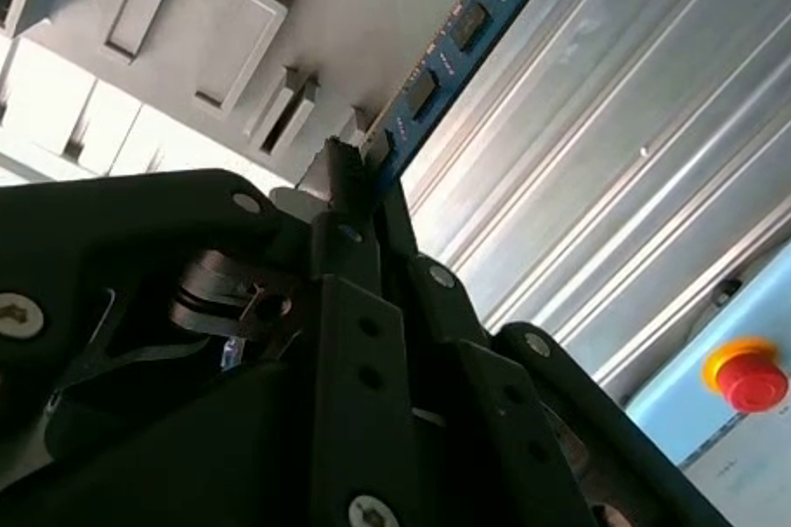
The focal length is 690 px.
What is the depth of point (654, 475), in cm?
10.0
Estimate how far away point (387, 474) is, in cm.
7.4
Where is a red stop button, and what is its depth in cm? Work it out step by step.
Position in the image: (750, 375)
Edge pixels: (731, 342), (756, 411)
Size in pixels = sqrt((756 - 731)^2 + (411 - 342)^2) = 73 px
Actual size: about 3.4 cm
Distance = focal length * actual size / size in pixels = 690 * 3.4 / 73 = 32.1 cm
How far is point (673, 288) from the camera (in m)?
0.363
